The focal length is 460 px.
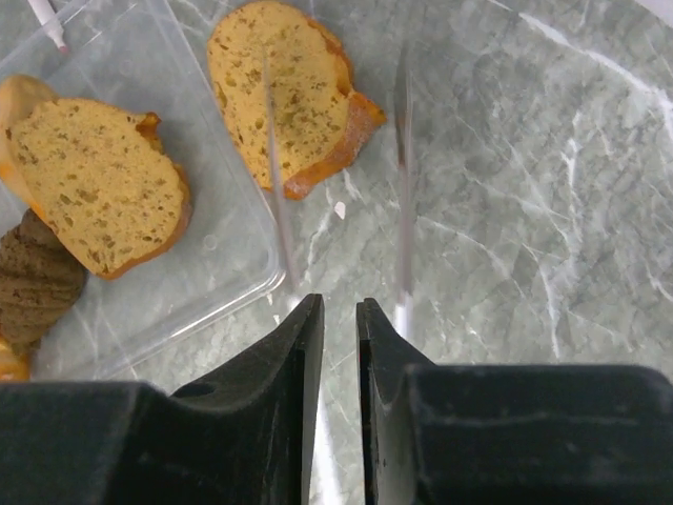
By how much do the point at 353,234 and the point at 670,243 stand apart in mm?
180

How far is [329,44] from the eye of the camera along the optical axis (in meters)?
0.27

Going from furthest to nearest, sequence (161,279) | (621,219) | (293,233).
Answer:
(161,279), (293,233), (621,219)

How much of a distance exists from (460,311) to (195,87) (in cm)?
23.4

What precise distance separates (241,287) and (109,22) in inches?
8.57

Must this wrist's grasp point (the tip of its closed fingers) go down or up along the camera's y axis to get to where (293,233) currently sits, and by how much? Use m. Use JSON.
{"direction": "up", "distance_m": 0.031}

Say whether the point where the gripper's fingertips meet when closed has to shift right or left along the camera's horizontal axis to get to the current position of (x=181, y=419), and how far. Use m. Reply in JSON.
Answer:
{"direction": "left", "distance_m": 0.016}

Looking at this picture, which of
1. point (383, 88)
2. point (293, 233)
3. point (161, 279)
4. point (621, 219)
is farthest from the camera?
point (161, 279)

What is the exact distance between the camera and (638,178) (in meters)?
0.24

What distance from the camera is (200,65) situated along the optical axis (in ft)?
1.04

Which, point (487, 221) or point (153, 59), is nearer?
point (487, 221)

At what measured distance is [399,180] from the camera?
28.2 centimetres

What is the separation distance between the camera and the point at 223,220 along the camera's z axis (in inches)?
12.60

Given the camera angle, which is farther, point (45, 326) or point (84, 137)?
point (45, 326)

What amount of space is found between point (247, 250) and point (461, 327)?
150mm

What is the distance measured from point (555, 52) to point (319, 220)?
0.561 ft

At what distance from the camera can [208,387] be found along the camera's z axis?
7.8 cm

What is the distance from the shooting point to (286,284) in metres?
0.31

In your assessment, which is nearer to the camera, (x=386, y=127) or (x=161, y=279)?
(x=386, y=127)

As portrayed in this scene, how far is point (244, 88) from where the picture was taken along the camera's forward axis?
0.928ft

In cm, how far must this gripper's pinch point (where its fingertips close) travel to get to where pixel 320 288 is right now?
15.3

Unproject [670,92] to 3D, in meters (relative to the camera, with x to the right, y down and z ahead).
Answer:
(0.180, -0.086, 0.235)

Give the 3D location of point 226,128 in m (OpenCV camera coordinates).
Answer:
(-0.075, -0.084, 0.315)

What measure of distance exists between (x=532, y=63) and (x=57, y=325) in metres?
0.39

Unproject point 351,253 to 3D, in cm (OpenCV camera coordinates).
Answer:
(1.0, 0.0, 29.4)

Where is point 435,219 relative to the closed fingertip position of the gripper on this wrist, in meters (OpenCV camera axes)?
(0.059, -0.038, 0.127)

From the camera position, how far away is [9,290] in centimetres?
31.2
